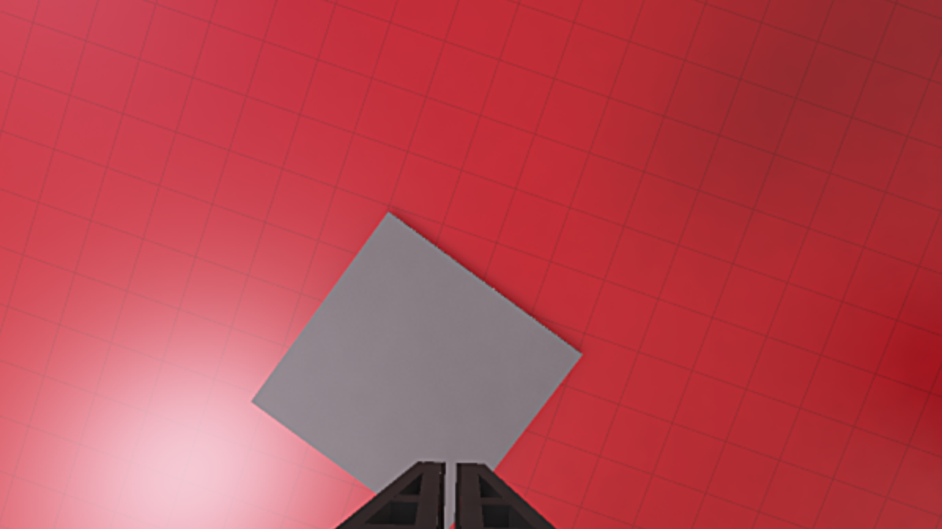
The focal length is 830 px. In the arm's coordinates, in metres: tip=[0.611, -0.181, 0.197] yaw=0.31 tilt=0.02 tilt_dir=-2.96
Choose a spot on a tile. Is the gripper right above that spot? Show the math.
Tile: at (413, 366)
Where the gripper would land: (462, 360)
Error right in the image ≈ -0.015 m
Error up in the image ≈ -0.002 m
Image right, in the arm's axes = (cos(yaw), sin(yaw)) = (cos(0.31), sin(0.31)) = (0.952, 0.305)
Image up, in the arm's axes = (-sin(yaw), cos(yaw)) = (-0.305, 0.952)
Move = error right × image right + error up × image up = -0.015 × (0.952, 0.305) + (-0.002) × (-0.305, 0.952) = (-0.014, -0.006) m
New position = tip + move = (0.611, -0.181) + (-0.014, -0.006) = (0.597, -0.187) m
Distance to move = √((-0.014)² + (-0.006)²) = 0.015 m
Lined up (within 0.02 m)? 0.015 < 0.02, so yes
